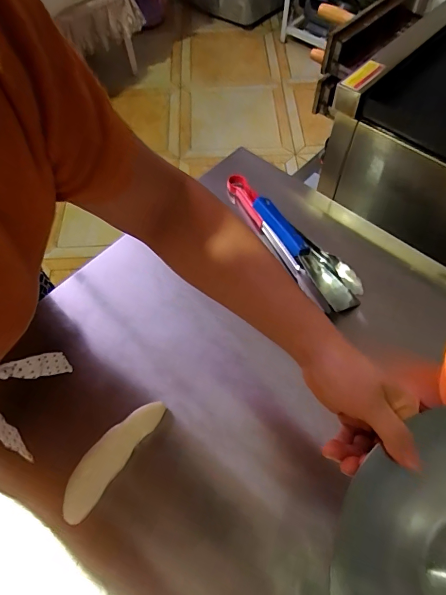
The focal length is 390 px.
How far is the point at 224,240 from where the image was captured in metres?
0.367

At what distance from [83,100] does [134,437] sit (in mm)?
364

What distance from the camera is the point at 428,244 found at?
2.125 ft

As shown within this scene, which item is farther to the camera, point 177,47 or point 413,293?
point 177,47

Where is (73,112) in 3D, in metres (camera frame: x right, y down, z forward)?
(-0.099, -0.122, 0.255)

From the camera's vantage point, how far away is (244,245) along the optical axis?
1.202 ft

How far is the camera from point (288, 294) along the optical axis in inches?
13.92

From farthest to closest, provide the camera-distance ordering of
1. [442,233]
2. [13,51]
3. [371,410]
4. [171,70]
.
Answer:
1. [171,70]
2. [442,233]
3. [371,410]
4. [13,51]

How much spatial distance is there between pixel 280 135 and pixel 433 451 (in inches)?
70.57

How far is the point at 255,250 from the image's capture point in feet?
1.201

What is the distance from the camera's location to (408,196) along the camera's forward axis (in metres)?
0.626

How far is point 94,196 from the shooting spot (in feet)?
1.114

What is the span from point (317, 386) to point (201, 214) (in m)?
0.192

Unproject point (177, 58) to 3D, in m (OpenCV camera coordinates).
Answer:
(-0.258, -1.343, 2.167)

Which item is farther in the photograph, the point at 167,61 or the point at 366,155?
the point at 167,61

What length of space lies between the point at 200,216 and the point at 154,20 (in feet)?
7.860

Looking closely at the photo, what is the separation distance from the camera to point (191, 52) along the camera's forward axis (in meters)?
2.202

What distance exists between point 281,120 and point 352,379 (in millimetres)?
1857

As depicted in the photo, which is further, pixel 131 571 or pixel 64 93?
pixel 131 571

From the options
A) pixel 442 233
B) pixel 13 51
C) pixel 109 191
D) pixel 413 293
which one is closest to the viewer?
pixel 13 51

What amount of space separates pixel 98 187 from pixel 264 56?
2192 mm

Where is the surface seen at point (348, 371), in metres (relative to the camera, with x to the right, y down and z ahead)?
(0.103, 0.060, 0.316)

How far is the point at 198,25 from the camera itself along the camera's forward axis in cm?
219.0
